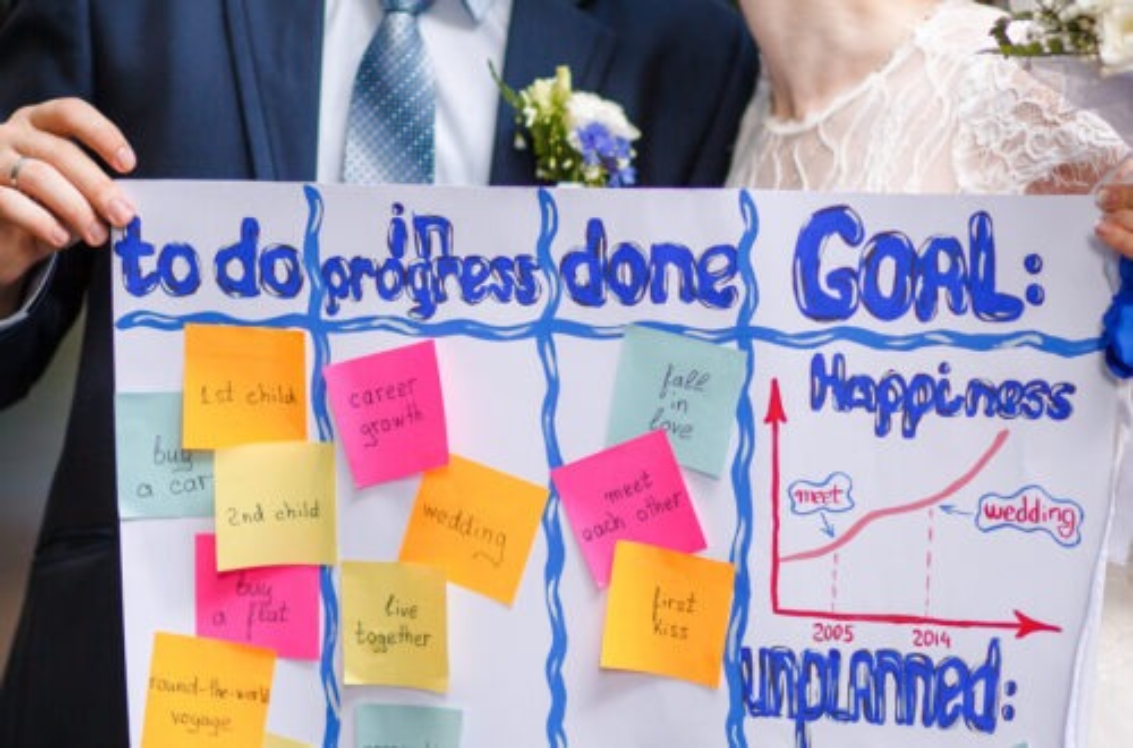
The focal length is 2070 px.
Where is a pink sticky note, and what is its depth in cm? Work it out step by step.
Location: (628, 502)
Endpoints: (563, 504), (689, 499)
Size in pixels = √((689 - 563)² + (504 - 499)²) = 126 px
True size ≈ 7.5 cm
Distance = focal length × true size / size in pixels = 2070 × 7.5 / 126 = 123.2 cm
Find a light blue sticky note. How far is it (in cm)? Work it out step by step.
Location: (678, 395)
Endpoints: (624, 341), (728, 443)
Size in pixels = √((728 - 624)² + (443 - 341)²) = 146 px
True size ≈ 8.5 cm
Distance = focal length × true size / size in pixels = 2070 × 8.5 / 146 = 120.5 cm
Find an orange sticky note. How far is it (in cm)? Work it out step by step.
Location: (667, 613)
Endpoints: (635, 542), (694, 681)
Size in pixels = √((694 - 635)² + (681 - 542)²) = 151 px
True size ≈ 8.9 cm
Distance = focal length × true size / size in pixels = 2070 × 8.9 / 151 = 122.0 cm
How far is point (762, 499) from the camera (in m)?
1.215
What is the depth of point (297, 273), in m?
1.235
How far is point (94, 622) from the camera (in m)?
1.378
